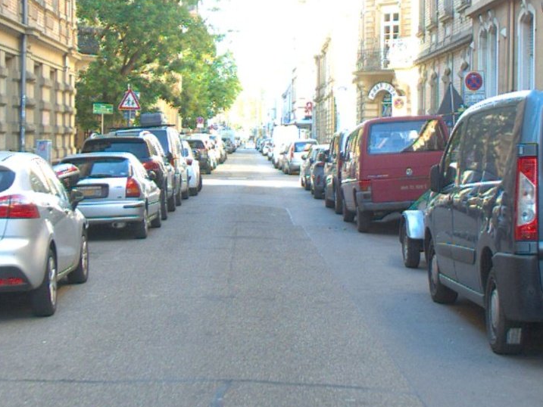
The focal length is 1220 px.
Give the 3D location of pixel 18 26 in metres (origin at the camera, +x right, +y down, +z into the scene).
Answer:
(-6.47, -4.32, 30.87)

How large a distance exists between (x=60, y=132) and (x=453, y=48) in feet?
41.3

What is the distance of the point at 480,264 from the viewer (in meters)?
9.91

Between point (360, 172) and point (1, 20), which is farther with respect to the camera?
point (1, 20)

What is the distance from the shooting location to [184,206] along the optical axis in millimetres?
28773

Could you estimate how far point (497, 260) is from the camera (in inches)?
384

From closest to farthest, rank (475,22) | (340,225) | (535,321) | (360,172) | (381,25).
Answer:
(535,321) → (360,172) → (340,225) → (475,22) → (381,25)

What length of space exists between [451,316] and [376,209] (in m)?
10.9

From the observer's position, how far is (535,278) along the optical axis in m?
8.73

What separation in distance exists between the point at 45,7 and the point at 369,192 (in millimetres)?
17069

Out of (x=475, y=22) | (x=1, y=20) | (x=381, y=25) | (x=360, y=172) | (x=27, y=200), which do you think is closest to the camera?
(x=27, y=200)

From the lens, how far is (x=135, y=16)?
5257 centimetres

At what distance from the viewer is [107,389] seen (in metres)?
7.70

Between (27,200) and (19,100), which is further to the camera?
(19,100)

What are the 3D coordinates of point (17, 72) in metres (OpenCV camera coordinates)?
(-6.72, -3.32, 32.03)

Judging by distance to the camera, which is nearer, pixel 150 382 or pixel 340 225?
pixel 150 382

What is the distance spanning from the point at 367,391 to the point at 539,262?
1.78 meters

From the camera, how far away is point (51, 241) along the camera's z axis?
10920mm

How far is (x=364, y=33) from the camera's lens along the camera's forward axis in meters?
60.0

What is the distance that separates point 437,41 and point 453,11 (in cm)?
313

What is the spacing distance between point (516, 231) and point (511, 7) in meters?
19.0

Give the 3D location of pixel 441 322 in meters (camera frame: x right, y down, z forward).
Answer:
(1.49, 1.00, 10.94)

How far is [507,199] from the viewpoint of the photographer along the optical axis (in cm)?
898
